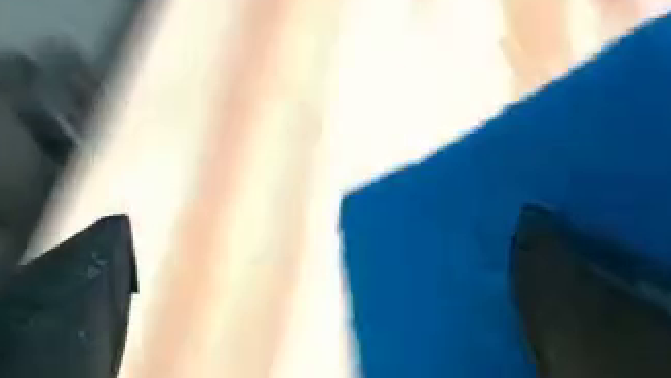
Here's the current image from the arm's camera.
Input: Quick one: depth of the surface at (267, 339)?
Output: around 34.3 cm
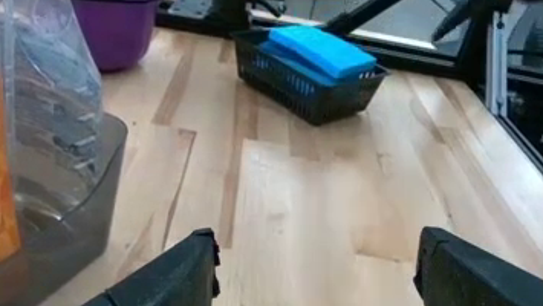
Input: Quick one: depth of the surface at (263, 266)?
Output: around 32.6 cm
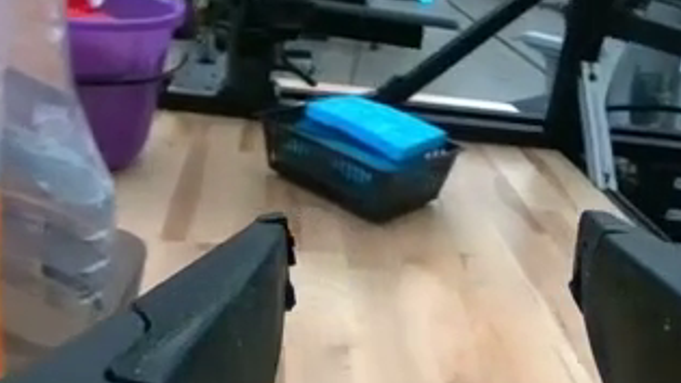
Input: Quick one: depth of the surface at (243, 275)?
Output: around 8.4 cm
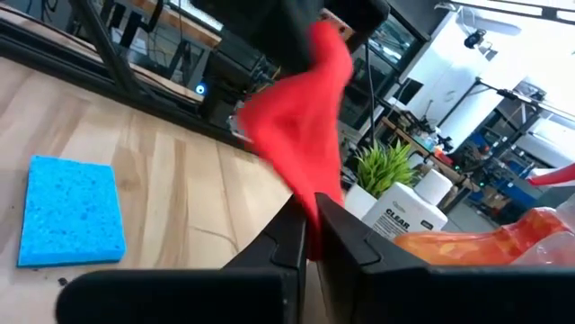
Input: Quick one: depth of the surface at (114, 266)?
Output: around 22.8 cm
